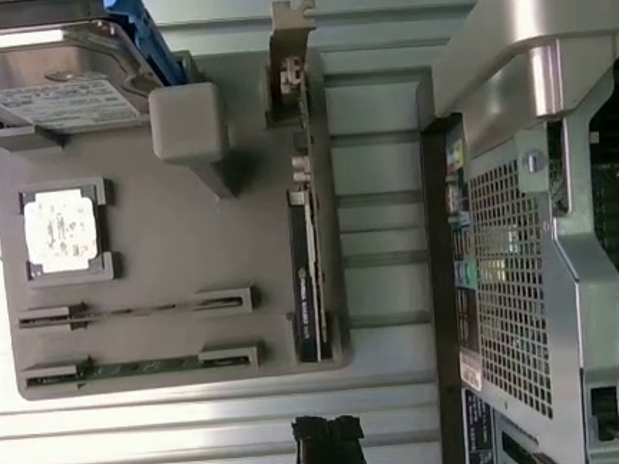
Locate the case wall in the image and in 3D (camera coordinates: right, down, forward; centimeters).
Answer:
[517, 249], at (9.3, 0.8, 25.3)

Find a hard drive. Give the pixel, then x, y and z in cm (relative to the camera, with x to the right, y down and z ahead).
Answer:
[43,78], at (-12.0, -6.9, 25.5)

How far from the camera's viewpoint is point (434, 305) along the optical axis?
353mm

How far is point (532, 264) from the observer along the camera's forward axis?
24.0 centimetres

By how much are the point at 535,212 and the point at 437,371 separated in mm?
152

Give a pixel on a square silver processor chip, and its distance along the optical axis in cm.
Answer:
(62, 229), 34.5 cm

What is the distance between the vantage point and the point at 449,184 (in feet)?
1.136

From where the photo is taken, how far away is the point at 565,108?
210mm

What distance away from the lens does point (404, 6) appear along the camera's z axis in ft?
1.244

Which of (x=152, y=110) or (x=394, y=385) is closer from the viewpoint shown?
(x=152, y=110)

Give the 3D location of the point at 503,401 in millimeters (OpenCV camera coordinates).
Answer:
(98, 86, 281)

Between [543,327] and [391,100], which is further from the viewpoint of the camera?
[391,100]

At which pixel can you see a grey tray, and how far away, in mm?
(174,219), 359 mm

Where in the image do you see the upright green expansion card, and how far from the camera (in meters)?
(307, 232), 0.289 meters

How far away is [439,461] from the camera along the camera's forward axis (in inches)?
14.24

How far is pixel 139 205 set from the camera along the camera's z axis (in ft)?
1.178

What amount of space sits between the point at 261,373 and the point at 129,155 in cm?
16.2

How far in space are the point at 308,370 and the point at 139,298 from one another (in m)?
0.117

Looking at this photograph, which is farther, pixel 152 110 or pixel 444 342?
pixel 444 342

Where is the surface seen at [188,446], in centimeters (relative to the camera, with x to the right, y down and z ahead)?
(-7.9, 14.1, 36.0)

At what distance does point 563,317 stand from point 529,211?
4.9 centimetres

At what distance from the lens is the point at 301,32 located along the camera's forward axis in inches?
10.05
